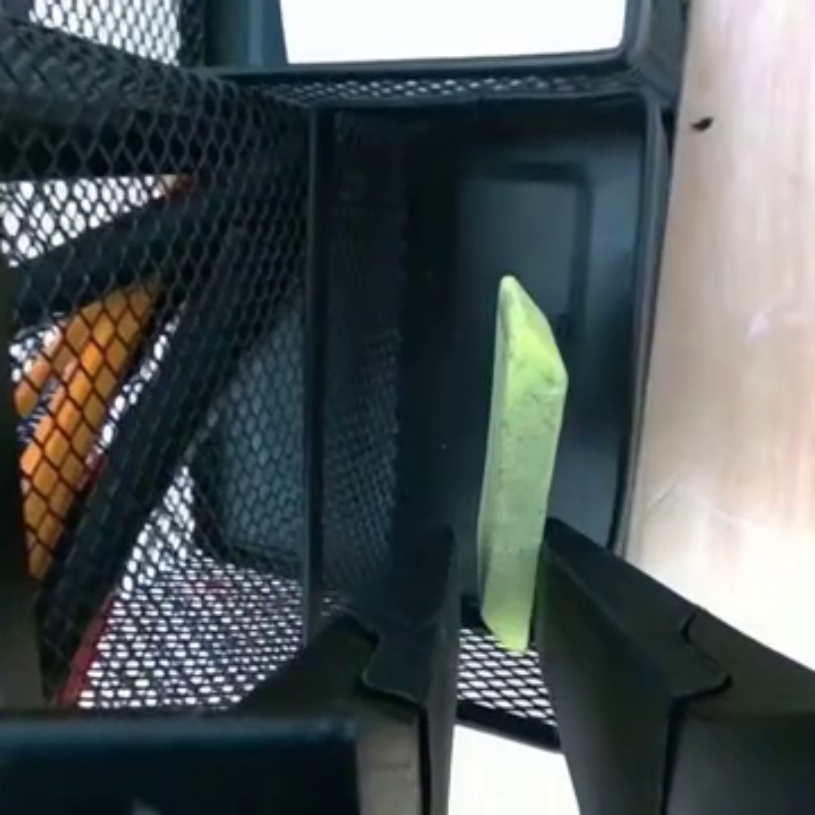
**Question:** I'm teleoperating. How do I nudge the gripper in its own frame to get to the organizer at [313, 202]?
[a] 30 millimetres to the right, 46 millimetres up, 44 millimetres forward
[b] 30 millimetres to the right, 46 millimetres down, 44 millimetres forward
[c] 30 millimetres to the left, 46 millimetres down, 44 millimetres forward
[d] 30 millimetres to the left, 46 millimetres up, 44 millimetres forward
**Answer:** [d] 30 millimetres to the left, 46 millimetres up, 44 millimetres forward

